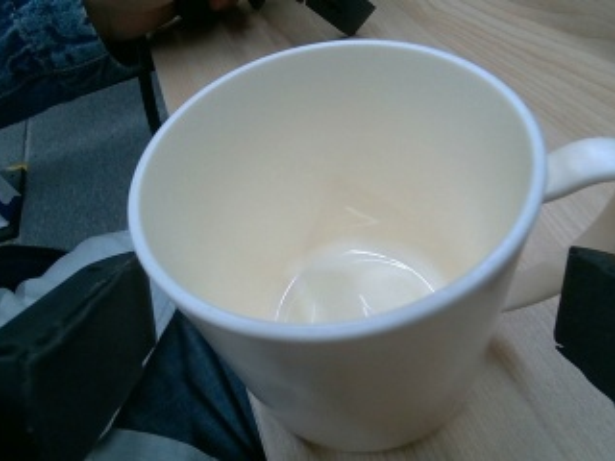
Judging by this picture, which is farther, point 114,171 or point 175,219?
point 114,171

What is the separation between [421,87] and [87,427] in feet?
0.35

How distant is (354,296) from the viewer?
15.1 cm

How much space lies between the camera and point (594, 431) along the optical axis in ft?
0.40

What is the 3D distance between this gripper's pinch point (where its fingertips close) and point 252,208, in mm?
40

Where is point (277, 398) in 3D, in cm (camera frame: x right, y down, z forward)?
(-0.7, 3.9, 9.8)

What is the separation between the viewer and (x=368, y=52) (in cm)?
11.3

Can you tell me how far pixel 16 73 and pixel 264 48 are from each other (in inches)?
5.75

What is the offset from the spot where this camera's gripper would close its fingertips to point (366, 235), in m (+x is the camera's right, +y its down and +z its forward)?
(0.010, -0.005, 0.044)

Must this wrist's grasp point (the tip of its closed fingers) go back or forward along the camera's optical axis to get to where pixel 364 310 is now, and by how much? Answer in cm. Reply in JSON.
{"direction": "forward", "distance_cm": 3.6}

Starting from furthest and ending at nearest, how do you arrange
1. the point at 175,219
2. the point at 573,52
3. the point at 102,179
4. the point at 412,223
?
the point at 102,179 > the point at 573,52 > the point at 412,223 > the point at 175,219

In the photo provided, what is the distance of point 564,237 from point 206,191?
0.14 m

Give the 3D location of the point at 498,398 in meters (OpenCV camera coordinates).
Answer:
(0.061, 0.054, 0.131)

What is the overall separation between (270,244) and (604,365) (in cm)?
10.0

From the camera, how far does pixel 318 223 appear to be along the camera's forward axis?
153 millimetres

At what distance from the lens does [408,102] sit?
0.383ft

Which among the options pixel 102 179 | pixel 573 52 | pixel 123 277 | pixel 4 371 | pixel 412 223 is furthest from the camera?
pixel 102 179

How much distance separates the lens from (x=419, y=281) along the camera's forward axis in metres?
0.15

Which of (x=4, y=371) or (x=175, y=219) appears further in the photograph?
(x=175, y=219)

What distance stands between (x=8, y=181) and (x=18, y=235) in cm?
22.0

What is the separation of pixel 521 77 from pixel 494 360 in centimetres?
15.9

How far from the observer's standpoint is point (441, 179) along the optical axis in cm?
12.5

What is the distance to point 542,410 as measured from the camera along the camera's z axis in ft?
0.41

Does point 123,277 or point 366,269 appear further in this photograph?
point 366,269

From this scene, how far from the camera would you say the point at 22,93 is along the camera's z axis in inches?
9.83

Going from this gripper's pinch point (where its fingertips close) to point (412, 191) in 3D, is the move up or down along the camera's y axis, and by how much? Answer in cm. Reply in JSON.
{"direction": "up", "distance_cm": 1.9}

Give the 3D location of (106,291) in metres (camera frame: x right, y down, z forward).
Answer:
(-0.032, 0.010, 0.068)
